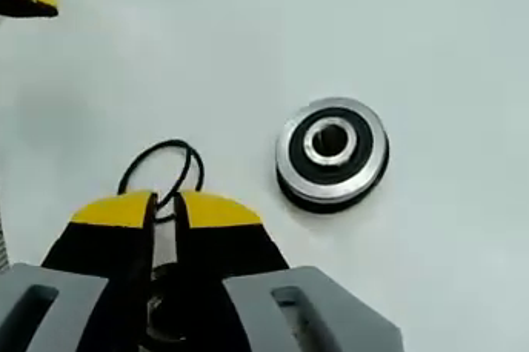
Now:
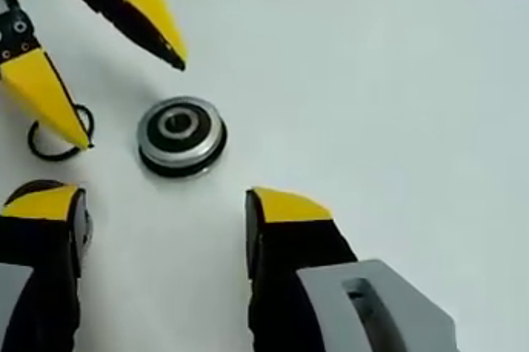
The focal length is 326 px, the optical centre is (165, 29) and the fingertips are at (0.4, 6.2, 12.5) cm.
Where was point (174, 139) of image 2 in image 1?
[326, 164]
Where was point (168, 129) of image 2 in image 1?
[318, 153]
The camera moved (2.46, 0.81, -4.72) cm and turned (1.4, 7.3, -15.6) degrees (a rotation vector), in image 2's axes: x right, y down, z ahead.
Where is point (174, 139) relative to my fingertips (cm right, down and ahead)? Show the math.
Match in image 1: (326, 164)
Lens distortion: too large to triangulate
Depth by eye ≈ 14.4 cm
Right of the camera ≈ 0.4 cm
Down from the camera ≈ 5.1 cm
Offset = (right, down, depth) - fingertips = (0.4, 5.1, 14.4) - (0.4, 6.2, 12.5) = (0.0, -1.1, 1.9) cm
Between the fingers? no
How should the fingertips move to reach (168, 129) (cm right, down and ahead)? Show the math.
Match in image 1: (318, 153)
Lens distortion: too large to triangulate
Depth by eye ≈ 15.0 cm
Right of the camera ≈ 0.1 cm
Down from the camera ≈ 4.8 cm
Offset = (right, down, depth) - fingertips = (0.1, 4.8, 15.0) - (0.4, 6.2, 12.5) = (-0.3, -1.4, 2.5) cm
Between the fingers? no
